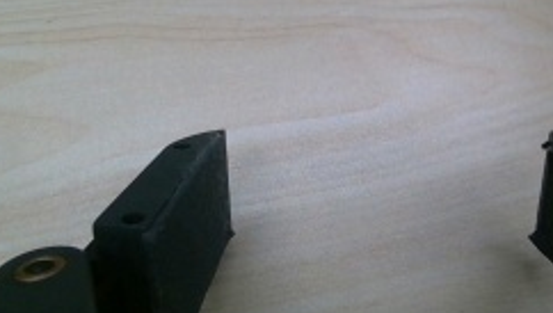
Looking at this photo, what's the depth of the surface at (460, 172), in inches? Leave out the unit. 4.4
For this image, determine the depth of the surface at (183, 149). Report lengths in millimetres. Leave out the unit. 83
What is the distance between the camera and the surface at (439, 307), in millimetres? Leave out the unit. 98
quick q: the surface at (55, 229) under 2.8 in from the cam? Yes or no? no
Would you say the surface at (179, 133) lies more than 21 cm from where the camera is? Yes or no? no
